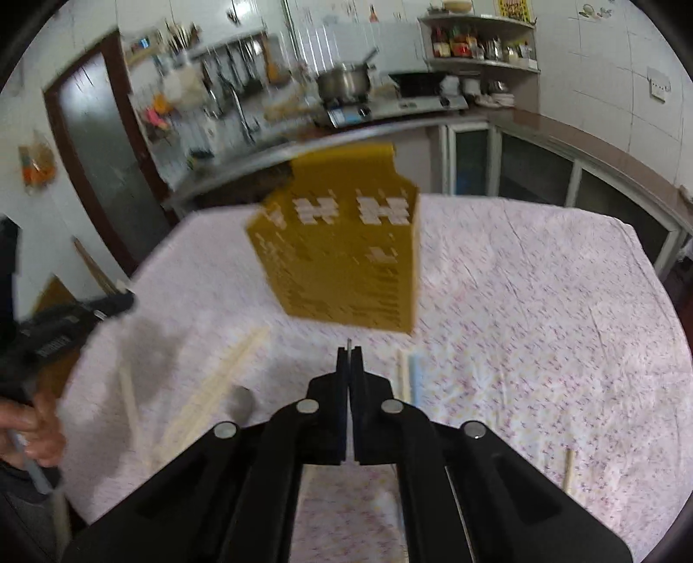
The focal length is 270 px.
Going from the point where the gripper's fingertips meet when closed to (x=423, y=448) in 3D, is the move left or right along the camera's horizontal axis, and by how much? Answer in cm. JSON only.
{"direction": "right", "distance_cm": 2.0}

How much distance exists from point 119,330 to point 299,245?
41.5 centimetres

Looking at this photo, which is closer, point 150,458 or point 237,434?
point 237,434

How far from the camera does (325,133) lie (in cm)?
95.8

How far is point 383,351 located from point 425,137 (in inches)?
44.96

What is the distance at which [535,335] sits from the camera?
229mm

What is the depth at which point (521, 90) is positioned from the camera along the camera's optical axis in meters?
1.099

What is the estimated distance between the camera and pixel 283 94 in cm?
113.3

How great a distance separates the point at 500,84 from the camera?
3.741 ft

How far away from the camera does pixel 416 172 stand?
1177mm

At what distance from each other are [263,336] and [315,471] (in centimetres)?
16.7

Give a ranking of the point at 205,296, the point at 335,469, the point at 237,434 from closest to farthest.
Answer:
1. the point at 237,434
2. the point at 335,469
3. the point at 205,296

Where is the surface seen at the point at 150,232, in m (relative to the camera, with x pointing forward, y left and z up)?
(1.368, 1.276, 0.340)

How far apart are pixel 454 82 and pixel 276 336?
179.5 cm

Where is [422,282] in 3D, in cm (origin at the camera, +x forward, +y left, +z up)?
(31.6, -9.2, 0.3)

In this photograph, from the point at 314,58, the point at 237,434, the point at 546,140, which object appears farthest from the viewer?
the point at 314,58

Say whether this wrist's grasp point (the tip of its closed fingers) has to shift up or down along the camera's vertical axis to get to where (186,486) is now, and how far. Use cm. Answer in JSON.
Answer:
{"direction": "down", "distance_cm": 2.0}

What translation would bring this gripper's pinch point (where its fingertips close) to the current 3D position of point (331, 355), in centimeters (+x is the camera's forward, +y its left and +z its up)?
(13.8, 1.7, -3.6)

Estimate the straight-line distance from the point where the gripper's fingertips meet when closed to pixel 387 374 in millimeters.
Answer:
128

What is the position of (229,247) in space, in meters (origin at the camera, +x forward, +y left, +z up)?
(0.457, 0.217, 0.070)

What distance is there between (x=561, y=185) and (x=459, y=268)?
1.008m

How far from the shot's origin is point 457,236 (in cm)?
36.4

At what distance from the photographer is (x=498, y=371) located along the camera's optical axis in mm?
216

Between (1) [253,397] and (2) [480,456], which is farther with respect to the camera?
(1) [253,397]

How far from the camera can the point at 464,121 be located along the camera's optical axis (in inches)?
38.85

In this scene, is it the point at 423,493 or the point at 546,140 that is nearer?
the point at 423,493

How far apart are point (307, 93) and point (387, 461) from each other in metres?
1.590
